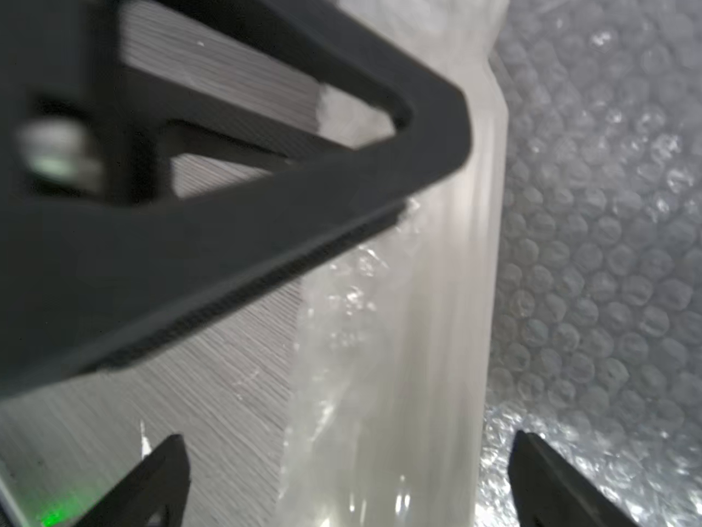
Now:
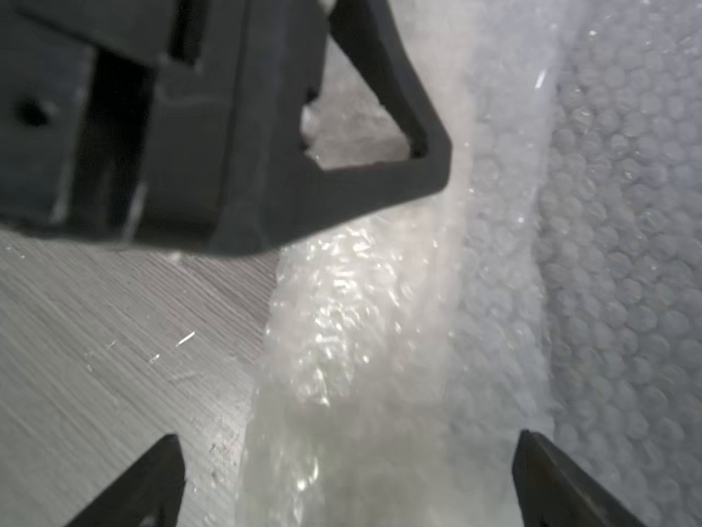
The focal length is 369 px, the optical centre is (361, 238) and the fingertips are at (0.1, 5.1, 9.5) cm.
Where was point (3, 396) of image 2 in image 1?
[174, 423]
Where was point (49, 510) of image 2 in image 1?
[225, 526]
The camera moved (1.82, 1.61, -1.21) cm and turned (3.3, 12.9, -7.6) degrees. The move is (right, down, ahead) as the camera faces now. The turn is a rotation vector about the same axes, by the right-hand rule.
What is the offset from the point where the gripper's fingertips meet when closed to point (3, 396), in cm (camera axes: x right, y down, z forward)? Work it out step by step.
Match in image 1: (174, 423)
Lens distortion: small, but non-square pixels can throw off triangulation
Depth by eye: about 18.1 cm
Right of the camera: about -17.6 cm
Down from the camera: about 7.2 cm
From the fingertips = (right, down, depth) - fingertips = (-17.6, 7.2, 18.1) - (0.1, 5.1, 9.5) = (-17.7, 2.1, 8.6) cm
Is that point where the fingertips would close? no
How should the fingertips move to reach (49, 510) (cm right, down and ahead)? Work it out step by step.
Match in image 1: (225, 526)
Lens distortion: small, but non-square pixels can throw off triangulation
Depth by eye: about 16.8 cm
Right of the camera: about -14.3 cm
Down from the camera: about 11.6 cm
From the fingertips = (right, down, depth) - fingertips = (-14.3, 11.6, 16.8) - (0.1, 5.1, 9.5) = (-14.4, 6.5, 7.3) cm
Is that point where the fingertips would close? no
